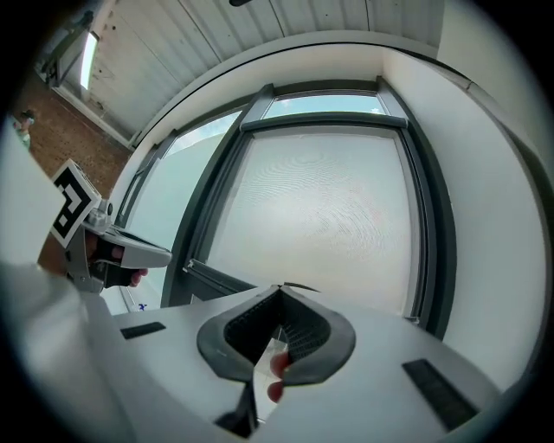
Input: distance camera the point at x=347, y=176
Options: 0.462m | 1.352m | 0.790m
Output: 0.462m
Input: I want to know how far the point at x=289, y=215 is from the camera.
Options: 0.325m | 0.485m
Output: 0.485m
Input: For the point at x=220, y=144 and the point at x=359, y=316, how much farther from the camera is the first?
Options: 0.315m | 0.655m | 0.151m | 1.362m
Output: 0.315m
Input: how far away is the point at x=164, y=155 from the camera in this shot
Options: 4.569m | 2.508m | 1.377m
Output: 1.377m
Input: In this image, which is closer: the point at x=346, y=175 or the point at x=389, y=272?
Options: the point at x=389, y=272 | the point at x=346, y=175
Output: the point at x=389, y=272
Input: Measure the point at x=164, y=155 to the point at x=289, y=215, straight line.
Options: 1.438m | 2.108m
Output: 2.108m
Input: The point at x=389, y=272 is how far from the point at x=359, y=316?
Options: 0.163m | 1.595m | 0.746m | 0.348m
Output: 0.163m
